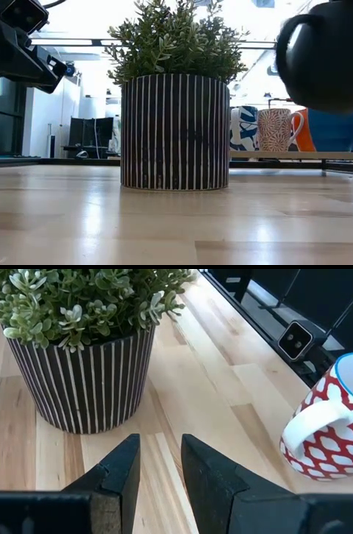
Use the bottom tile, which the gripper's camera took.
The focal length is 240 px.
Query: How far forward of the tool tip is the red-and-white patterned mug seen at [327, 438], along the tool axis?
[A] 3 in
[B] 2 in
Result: A
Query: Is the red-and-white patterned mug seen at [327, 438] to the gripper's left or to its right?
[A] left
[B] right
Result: B
